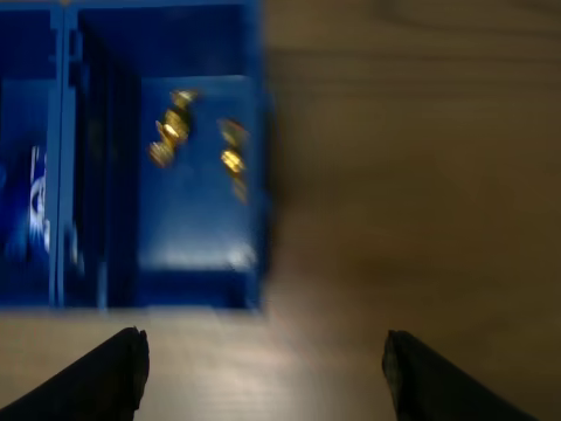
Operator: Please report the distance between the lens and the surface at column 333, row 136. Answer in a sentence.
Robot: The surface at column 333, row 136 has a depth from the camera of 10.6 in.
Operator: What depth does the camera see the surface at column 271, row 386 at? Answer in a sentence.
Robot: Along the camera's viewing axis, the surface at column 271, row 386 is 10.1 in out.
Operator: The surface at column 69, row 125 or the surface at column 346, row 119, farther from camera? Answer in a sentence.
Robot: Of the surface at column 69, row 125 and the surface at column 346, row 119, the camera is farther from the surface at column 346, row 119.
